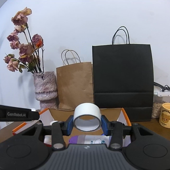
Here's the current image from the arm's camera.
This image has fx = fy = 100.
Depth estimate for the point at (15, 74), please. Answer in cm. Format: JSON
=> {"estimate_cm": 71}
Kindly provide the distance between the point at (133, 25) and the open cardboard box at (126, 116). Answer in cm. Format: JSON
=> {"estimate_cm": 48}
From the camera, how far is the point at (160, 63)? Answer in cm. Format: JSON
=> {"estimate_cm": 40}
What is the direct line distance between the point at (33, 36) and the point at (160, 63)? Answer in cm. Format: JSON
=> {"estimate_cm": 66}
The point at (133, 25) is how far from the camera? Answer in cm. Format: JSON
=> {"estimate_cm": 41}
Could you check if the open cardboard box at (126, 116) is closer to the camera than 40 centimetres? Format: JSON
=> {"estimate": true}
